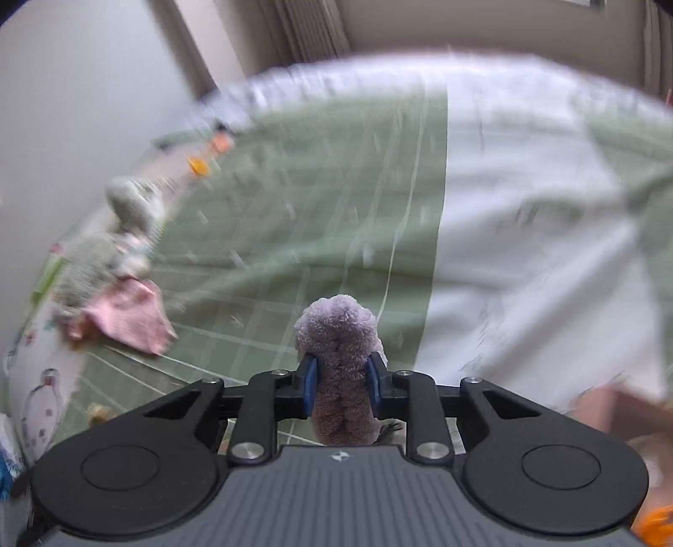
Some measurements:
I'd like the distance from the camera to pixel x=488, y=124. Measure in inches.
19.3 inches
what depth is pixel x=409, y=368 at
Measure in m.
0.289 metres
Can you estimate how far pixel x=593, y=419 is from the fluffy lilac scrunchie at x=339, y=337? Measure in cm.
21.5 centimetres
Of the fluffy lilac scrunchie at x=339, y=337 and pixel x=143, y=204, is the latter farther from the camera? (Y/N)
Y
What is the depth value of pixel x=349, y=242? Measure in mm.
386 millimetres
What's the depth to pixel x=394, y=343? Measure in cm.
30.3 centimetres
